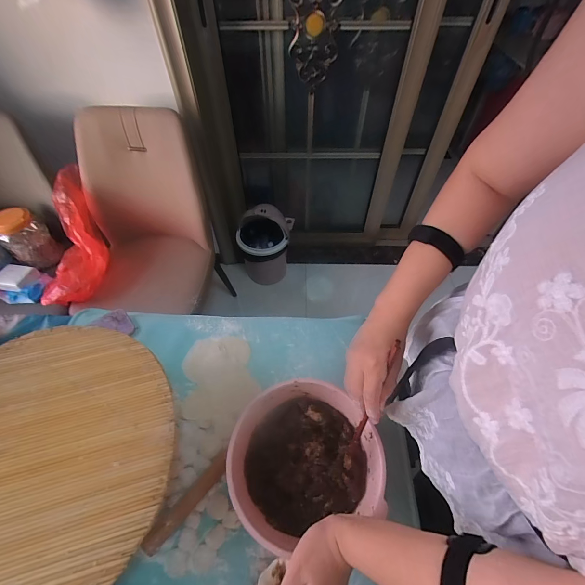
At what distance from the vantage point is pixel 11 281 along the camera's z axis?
1.081 metres

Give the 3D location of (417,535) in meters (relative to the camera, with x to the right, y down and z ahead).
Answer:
(0.123, 0.241, 0.298)

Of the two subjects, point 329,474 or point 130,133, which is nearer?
point 329,474

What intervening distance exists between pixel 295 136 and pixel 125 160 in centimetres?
78.1

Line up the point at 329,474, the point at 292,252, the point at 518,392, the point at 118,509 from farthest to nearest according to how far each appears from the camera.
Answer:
the point at 292,252, the point at 329,474, the point at 118,509, the point at 518,392

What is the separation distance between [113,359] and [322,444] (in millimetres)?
363

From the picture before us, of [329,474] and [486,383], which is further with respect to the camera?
[329,474]

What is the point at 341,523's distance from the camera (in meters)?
0.341

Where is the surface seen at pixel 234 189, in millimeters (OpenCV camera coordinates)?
(-338, -600, 1750)

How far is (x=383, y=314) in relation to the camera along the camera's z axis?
0.399 m

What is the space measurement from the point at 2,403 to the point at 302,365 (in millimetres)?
479

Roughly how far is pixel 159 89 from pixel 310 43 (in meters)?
0.691

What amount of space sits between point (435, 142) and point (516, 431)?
150.2cm

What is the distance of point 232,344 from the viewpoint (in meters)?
0.629

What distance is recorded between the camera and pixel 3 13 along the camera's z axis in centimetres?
94.7

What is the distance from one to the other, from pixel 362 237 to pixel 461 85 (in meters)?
0.853

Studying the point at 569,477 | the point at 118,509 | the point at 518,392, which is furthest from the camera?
the point at 118,509

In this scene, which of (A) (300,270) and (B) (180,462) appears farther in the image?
(A) (300,270)

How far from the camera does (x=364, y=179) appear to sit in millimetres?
1728

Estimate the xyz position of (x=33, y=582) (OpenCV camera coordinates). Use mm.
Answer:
(-286, 320, 332)

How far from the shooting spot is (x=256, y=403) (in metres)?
0.479

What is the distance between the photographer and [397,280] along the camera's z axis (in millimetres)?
395

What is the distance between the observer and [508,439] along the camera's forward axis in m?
0.224
